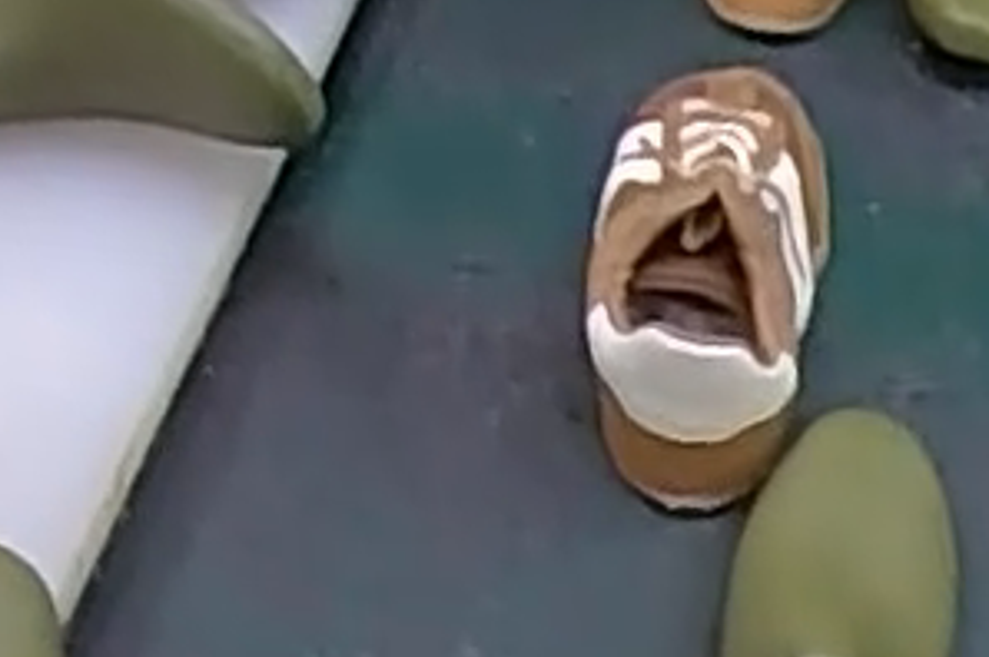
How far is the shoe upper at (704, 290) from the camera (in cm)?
86.6
